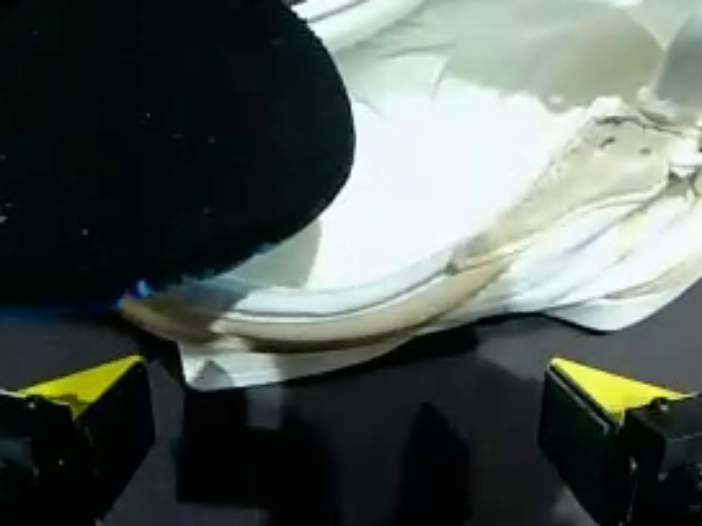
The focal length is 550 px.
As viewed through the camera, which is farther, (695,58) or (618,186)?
(618,186)

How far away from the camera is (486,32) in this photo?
13.8 centimetres

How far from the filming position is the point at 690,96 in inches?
3.55

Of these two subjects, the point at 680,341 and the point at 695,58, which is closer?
the point at 695,58

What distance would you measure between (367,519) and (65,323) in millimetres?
132

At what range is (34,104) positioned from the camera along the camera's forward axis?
6.2cm

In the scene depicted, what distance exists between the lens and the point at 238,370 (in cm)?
17.6

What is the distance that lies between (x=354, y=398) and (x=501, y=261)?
95 mm

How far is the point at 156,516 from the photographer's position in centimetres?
17.6

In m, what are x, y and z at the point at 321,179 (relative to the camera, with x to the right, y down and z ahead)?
(-0.005, -0.015, 0.095)

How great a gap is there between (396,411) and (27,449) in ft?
0.471

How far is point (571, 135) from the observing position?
95 mm

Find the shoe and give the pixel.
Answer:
(520,163)

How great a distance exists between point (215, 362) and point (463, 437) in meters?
0.089

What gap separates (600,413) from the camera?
0.279 feet

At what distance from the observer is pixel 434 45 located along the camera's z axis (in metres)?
0.142

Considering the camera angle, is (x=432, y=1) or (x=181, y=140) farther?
(x=432, y=1)

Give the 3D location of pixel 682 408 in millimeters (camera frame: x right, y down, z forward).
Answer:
(51, 25, 73)
